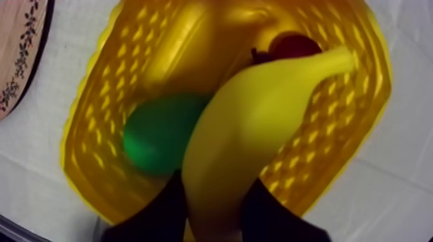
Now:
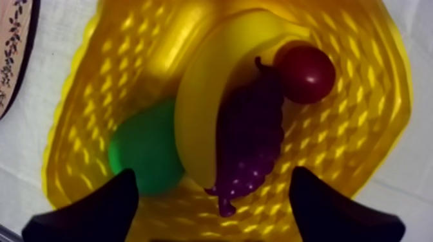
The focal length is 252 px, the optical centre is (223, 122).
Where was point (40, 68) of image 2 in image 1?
[53, 60]
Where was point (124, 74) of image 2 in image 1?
[135, 61]
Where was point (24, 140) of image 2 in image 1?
[35, 130]
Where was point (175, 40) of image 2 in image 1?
[180, 33]
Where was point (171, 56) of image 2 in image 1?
[176, 47]
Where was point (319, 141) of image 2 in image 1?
[312, 121]
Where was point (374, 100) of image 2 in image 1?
[359, 81]
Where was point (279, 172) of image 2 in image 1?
[277, 152]
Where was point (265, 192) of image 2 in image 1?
[264, 171]
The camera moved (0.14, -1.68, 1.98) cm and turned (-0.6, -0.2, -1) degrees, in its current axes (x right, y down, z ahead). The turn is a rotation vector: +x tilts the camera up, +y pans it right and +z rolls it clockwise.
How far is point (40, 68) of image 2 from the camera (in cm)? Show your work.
Same point in image 1: (53, 60)
Lens distortion: too large to triangulate
Estimated depth ≈ 18.4 cm
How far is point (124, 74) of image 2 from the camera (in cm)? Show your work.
Same point in image 1: (135, 61)
Lens distortion: too large to triangulate
Estimated depth ≈ 15.5 cm
